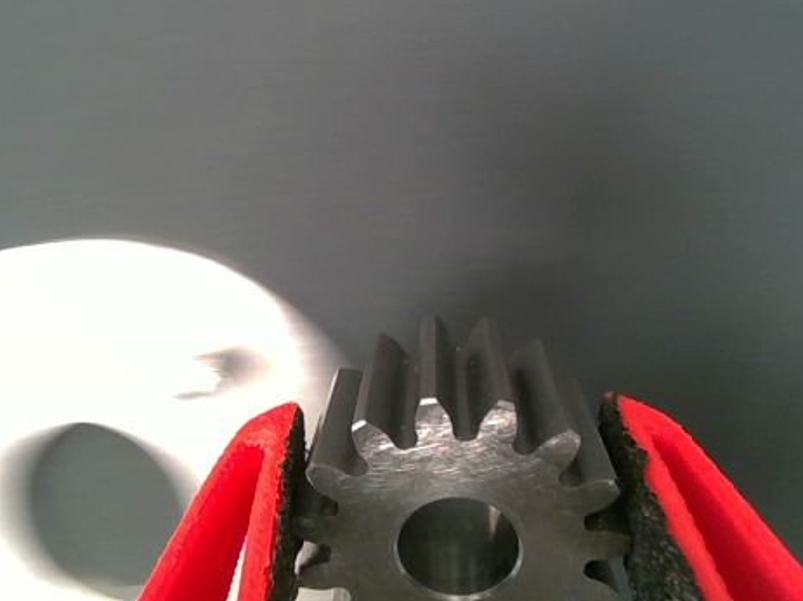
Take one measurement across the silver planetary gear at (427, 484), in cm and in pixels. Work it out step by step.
True size ≈ 3.6 cm
Edges: (308, 459), (598, 521)
Apparent size = sqrt((598 - 308)^2 + (521 - 459)^2) = 297 px
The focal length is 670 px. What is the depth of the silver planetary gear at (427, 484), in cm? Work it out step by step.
Distance = focal length * true size / apparent size = 670 * 3.6 / 297 = 8.1 cm
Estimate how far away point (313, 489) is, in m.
0.08
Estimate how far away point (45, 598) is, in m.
0.17
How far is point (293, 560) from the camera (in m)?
0.08
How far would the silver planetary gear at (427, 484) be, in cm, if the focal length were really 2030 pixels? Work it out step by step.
Distance = focal length * true size / apparent size = 2030 * 3.6 / 297 = 24.6 cm
